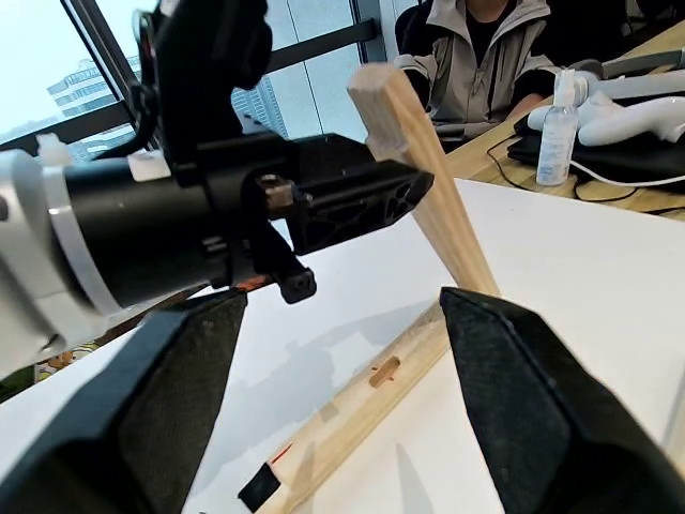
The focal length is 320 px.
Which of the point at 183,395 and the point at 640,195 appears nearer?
the point at 183,395

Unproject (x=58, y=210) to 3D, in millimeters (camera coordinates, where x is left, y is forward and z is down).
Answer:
(89, 102, -21)

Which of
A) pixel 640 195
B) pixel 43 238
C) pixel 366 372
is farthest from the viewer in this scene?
pixel 640 195

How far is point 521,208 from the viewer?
1.395ft

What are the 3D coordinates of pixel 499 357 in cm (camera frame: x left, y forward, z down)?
(-3.3, 6.8, 1.7)

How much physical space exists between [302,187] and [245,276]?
0.041 m

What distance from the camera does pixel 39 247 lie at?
0.097 metres

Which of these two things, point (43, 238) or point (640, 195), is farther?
point (640, 195)

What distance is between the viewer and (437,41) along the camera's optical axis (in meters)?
0.914

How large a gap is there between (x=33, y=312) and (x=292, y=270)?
8.3 centimetres

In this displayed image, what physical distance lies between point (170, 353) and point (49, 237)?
75mm

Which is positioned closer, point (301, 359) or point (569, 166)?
point (301, 359)

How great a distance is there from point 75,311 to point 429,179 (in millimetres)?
143

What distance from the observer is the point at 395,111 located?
14.5cm

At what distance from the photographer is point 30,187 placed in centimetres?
9.9

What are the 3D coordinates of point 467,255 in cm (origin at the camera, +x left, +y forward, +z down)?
(-7.6, 19.9, -1.3)

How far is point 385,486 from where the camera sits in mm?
215

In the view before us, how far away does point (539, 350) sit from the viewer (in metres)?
0.060

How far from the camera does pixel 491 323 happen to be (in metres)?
0.071

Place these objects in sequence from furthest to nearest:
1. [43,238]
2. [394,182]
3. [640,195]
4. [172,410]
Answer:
[640,195] > [394,182] > [43,238] > [172,410]

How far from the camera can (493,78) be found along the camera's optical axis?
91.3 cm

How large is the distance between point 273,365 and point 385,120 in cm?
24.9

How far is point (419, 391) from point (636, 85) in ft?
1.710
